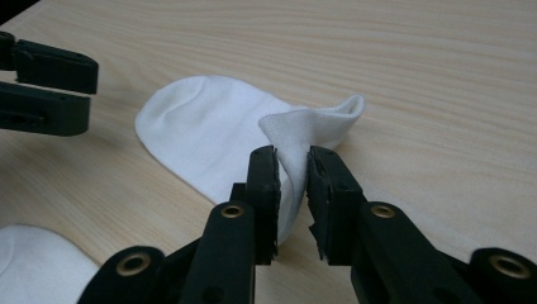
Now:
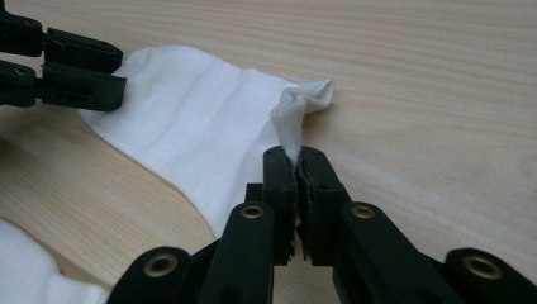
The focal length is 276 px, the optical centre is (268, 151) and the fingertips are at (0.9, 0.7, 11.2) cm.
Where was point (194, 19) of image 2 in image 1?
[234, 53]
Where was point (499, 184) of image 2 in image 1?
[530, 232]
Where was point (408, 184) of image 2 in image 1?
[442, 225]
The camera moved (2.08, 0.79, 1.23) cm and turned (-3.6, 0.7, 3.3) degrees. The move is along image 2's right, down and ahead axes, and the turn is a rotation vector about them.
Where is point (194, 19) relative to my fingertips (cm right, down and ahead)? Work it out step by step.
Same point in image 1: (234, 53)
Lens distortion: small
Corrected for the turn = (234, 53) rotated by (3.6, -0.7, -3.3) degrees = (223, 35)
Disparity in x = 223 − 194 = 29 px
Pixels from centre = 223 − 268 = -45 px
Depth = (focal length × move right − pixels from centre × move ahead) / disparity = (276 × 2.08 − (-45) × 1.23) / 29 = (574.08 − (-55.35)) / 29 = 629.43 / 29 = 21.7 cm
Right of the camera = (x − centre x) × depth / focal length = (194 − 268) × 21.7 / 276 = -5.8 cm
Down from the camera = (y − centre y) × depth / focal length = (19 − 151) × 21.7 / 276 = -10.4 cm
Offset = (right, down, depth) − fingertips = (-5.8, -10.4, 21.7) − (0.9, 0.7, 11.2) = (-6.7, -11.1, 10.5) cm
Would the fingertips close on that exact spot? no
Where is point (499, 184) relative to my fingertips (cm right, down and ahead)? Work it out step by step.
Same point in image 1: (530, 232)
Lens distortion: small
Corrected for the turn = (530, 232) rotated by (3.6, -0.7, -3.3) degrees = (524, 198)
Disparity in x = 524 − 499 = 25 px
Pixels from centre = 524 − 268 = 256 px
Depth = (focal length × move right − pixels from centre × move ahead) / disparity = (276 × 2.08 − 256 × 1.23) / 25 = (574.08 − 314.88) / 25 = 259.2 / 25 = 10.4 cm
Right of the camera = (x − centre x) × depth / focal length = (499 − 268) × 10.4 / 276 = 8.7 cm
Down from the camera = (y − centre y) × depth / focal length = (184 − 151) × 10.4 / 276 = 1.2 cm
Offset = (right, down, depth) − fingertips = (8.7, 1.2, 10.4) − (0.9, 0.7, 11.2) = (7.8, 0.5, -0.8) cm
Would the fingertips close on that exact spot? no
